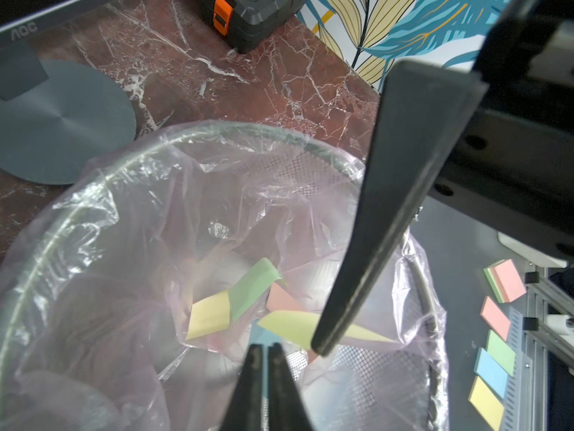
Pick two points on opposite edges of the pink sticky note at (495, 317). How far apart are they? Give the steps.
True span ≈ 8.3 cm
Opposite edges: (483, 304), (508, 332)
Span in the image = sqrt((508 - 483)^2 + (332 - 304)^2) = 38 px
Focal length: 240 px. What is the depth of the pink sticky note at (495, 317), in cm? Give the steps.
Distance = focal length * true span / span in the image = 240 * 8.3 / 38 = 52.4 cm
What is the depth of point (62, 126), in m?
0.357
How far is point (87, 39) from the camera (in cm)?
42.0
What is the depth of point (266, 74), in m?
0.537
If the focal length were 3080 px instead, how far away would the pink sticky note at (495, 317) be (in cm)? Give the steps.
Distance = focal length * true span / span in the image = 3080 * 8.3 / 38 = 672.7 cm
